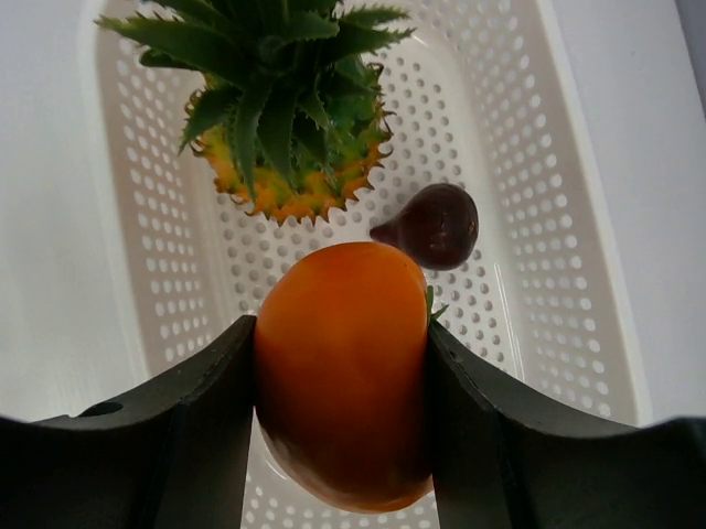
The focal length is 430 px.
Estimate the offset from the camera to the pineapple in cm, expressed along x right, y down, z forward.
-2.1, -4.6, 13.3

